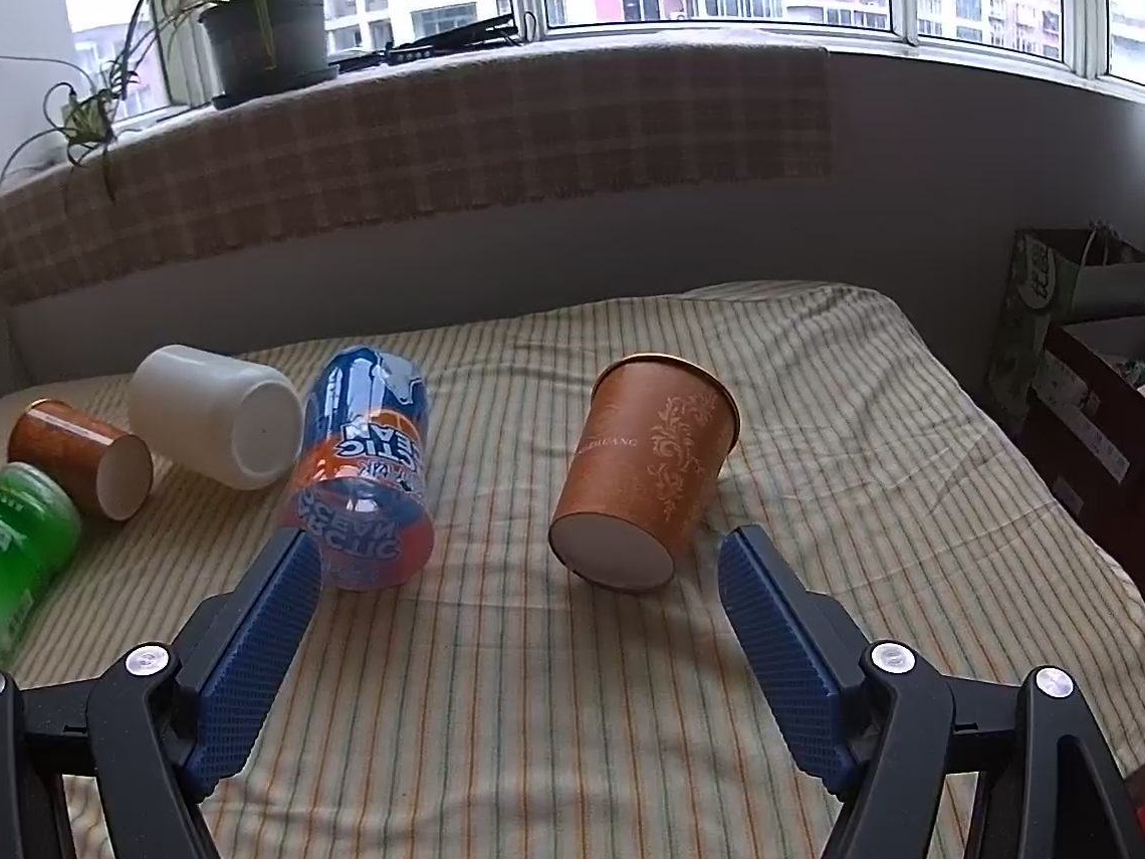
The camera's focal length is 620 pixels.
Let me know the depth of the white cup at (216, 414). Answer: About 285 millimetres from the camera.
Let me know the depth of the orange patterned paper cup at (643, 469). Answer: About 221 millimetres from the camera.
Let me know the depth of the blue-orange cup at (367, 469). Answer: About 230 millimetres from the camera.
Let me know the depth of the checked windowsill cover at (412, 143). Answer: About 492 millimetres from the camera.
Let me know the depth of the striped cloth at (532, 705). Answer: About 197 millimetres from the camera.
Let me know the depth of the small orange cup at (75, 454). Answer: About 277 millimetres from the camera.
